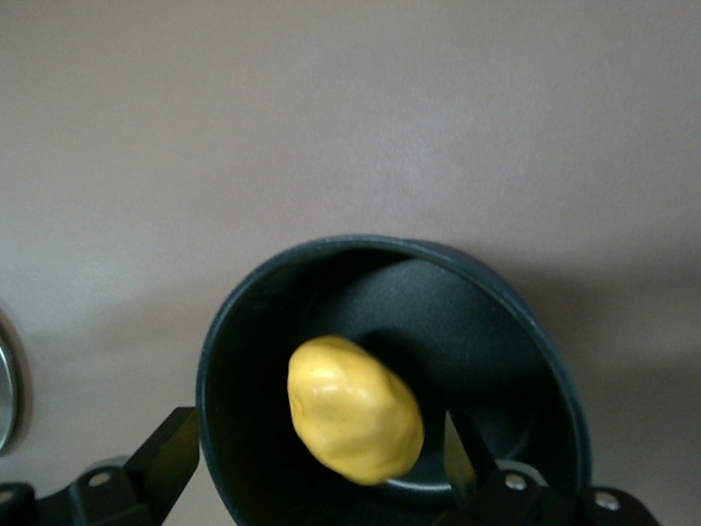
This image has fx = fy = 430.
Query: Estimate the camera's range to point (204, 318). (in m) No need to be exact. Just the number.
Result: 0.31
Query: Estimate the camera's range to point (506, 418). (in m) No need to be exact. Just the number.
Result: 0.23
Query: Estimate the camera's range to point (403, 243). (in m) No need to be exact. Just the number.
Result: 0.18
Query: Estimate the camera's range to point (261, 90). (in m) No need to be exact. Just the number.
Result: 0.27
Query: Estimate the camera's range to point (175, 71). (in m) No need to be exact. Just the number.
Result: 0.29
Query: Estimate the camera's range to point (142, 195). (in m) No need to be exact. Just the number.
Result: 0.32
